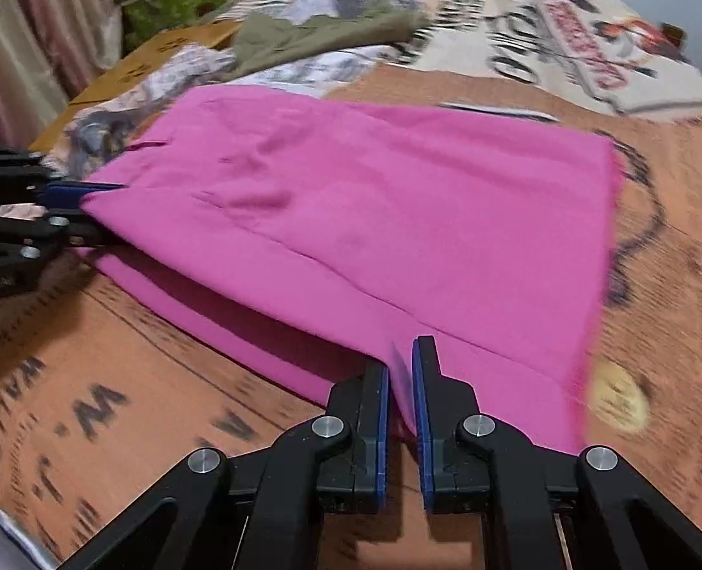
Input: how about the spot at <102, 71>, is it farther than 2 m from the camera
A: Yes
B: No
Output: B: No
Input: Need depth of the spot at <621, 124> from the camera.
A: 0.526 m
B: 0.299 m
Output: B: 0.299 m
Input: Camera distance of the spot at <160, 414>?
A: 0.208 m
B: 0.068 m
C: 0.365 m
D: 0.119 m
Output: D: 0.119 m
